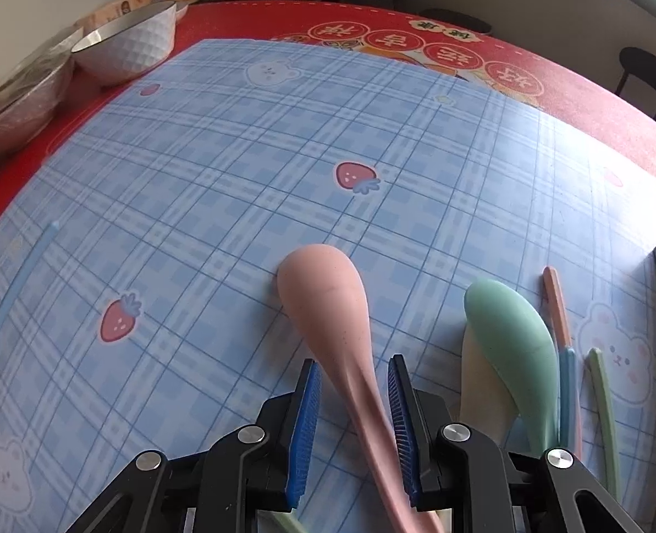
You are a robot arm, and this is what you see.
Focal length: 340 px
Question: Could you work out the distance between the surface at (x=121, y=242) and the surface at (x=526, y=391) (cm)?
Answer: 22.6 centimetres

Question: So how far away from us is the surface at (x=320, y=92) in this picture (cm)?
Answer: 25.6 centimetres

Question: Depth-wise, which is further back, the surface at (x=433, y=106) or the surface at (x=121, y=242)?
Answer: The surface at (x=433, y=106)

